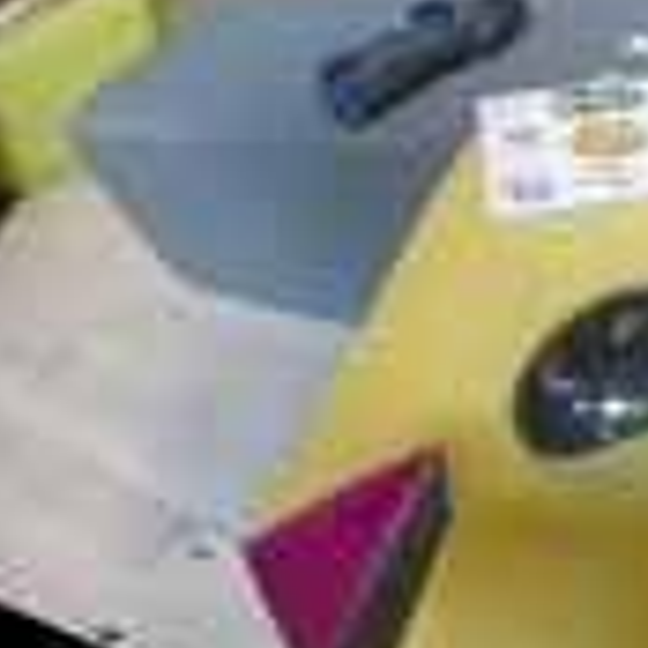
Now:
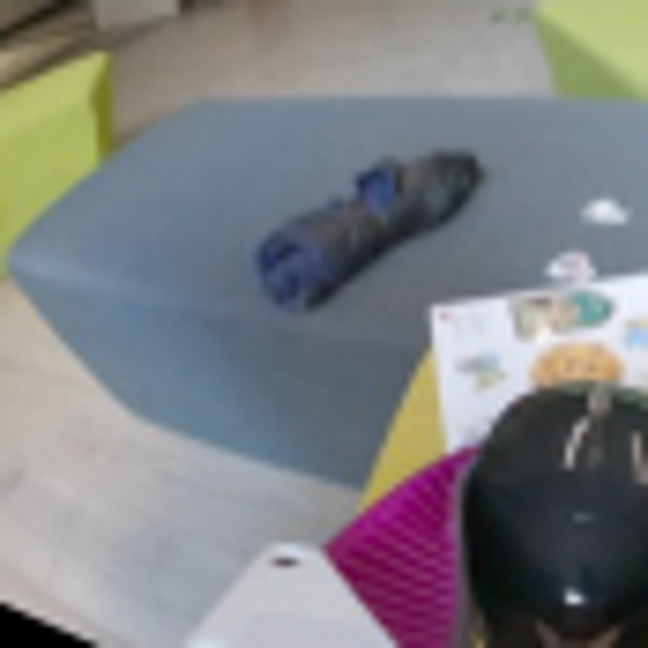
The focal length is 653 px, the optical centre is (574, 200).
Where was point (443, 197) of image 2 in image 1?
[492, 27]
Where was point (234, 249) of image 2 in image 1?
[294, 82]
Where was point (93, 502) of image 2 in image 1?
[139, 367]
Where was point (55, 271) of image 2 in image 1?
[118, 126]
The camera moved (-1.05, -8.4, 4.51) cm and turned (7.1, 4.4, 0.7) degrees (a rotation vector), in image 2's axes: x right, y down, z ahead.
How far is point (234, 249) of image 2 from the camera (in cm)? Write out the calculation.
Same point in image 1: (294, 82)
Lens distortion: too large to triangulate
Depth ≈ 56.8 cm
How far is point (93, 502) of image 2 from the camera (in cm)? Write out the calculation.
Same point in image 1: (139, 367)
Lens distortion: too large to triangulate
Depth ≈ 66.0 cm
